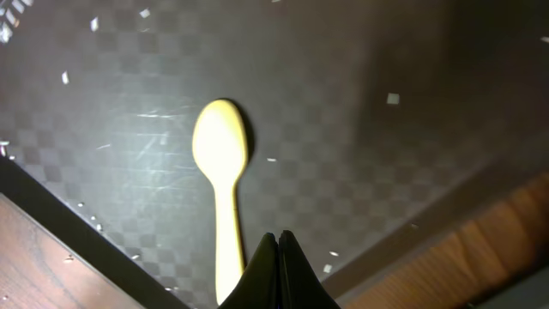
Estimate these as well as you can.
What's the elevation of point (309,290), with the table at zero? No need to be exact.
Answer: around 12 centimeters
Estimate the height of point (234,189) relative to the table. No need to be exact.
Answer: around 0 centimeters
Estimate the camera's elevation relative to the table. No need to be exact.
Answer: around 17 centimeters
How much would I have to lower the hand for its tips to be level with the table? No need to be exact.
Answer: around 9 centimeters
